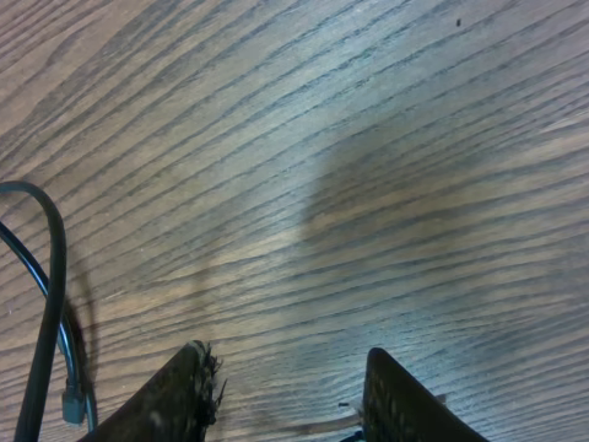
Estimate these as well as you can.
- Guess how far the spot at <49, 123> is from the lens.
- 19 cm
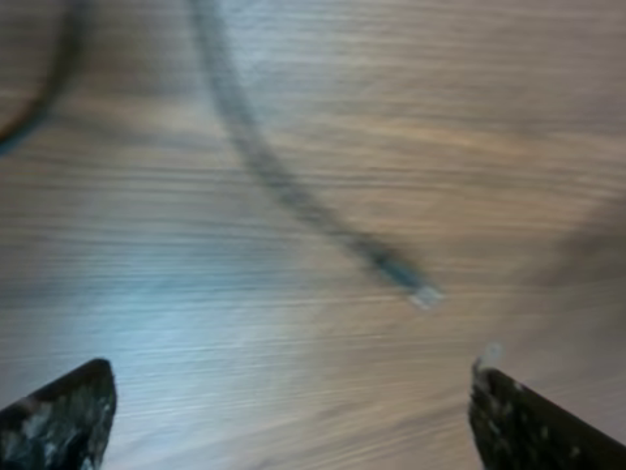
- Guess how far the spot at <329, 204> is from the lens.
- 19 cm
